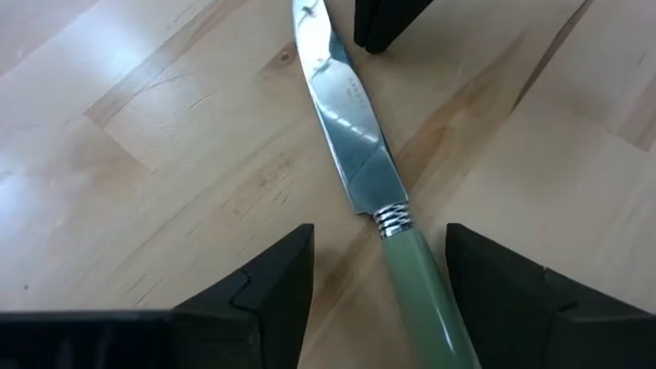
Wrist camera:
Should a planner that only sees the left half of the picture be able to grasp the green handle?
no
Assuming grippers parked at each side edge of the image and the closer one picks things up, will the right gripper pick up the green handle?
yes
